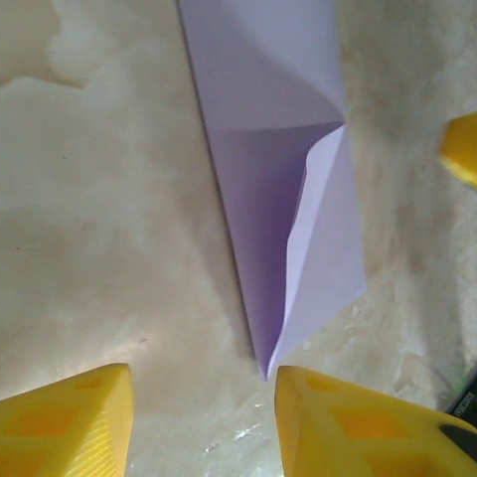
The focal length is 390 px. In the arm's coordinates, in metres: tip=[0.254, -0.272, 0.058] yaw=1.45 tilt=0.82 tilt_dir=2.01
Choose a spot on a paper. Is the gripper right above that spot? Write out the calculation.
Paper: at (263, 55)
Going straight down, the gripper lands at: (113, 341)
Offset right in the picture ~ 0.067 m
Offset up in the picture ~ 0.107 m
Picture right, in the arm's axes = (cos(yaw), sin(yaw)) = (cos(1.45), sin(1.45)) = (0.121, 0.993)
Picture up, in the arm's axes = (-sin(yaw), cos(yaw)) = (-0.993, 0.121)
Move = offset right * picture right + offset up * picture up = 0.067 * (0.121, 0.993) + 0.107 * (-0.993, 0.121) = (-0.098, 0.079) m
New position = tip + move = (0.254, -0.272) + (-0.098, 0.079) = (0.156, -0.193) m
Length of the move = sqrt((-0.098)**2 + 0.079**2) = 0.126 m
Lined up (within 0.02 m)? 0.126 >= 0.02, so no
